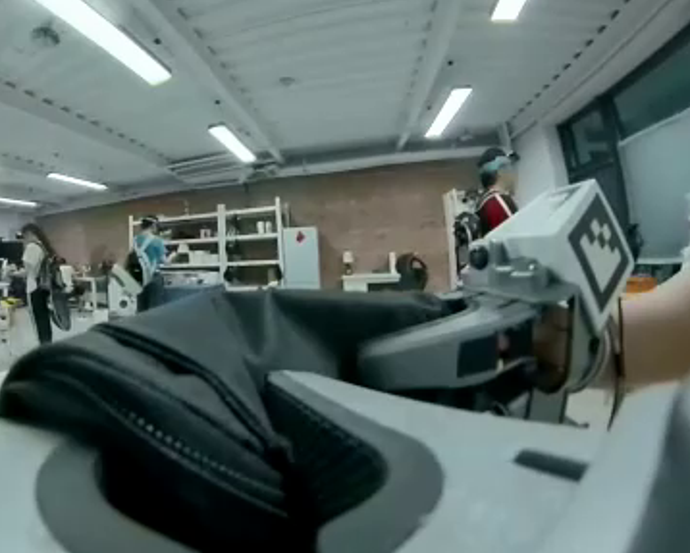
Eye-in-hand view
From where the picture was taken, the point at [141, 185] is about 4.05m away.
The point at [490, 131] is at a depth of 4.51m.
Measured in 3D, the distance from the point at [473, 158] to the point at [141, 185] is 5.85m.
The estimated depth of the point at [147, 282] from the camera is 2.47m.
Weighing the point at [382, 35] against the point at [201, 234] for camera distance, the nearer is the point at [382, 35].
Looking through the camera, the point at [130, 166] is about 3.66m away.
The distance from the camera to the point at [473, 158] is 4.89m.
